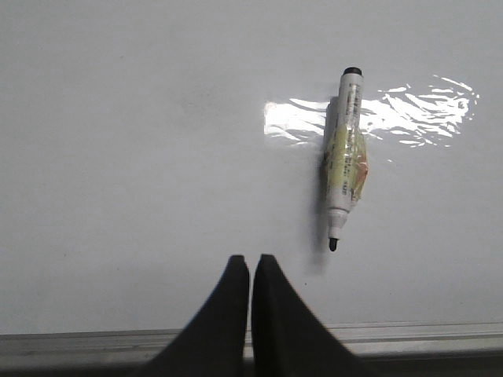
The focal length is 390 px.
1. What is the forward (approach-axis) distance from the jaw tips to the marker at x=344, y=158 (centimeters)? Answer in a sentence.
The axial distance from the jaws to the marker at x=344, y=158 is 13.6 cm.
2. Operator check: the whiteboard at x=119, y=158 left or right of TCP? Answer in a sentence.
To line up with the whiteboard at x=119, y=158, the gripper must shift left.
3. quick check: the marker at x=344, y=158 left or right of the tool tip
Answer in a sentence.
To grasp the marker at x=344, y=158, the jaws have to slide right.
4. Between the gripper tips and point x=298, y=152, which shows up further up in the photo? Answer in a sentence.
In the photo, point x=298, y=152 appears further up.
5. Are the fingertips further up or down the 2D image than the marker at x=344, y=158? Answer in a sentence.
The fingertips are further down in the 2D image.
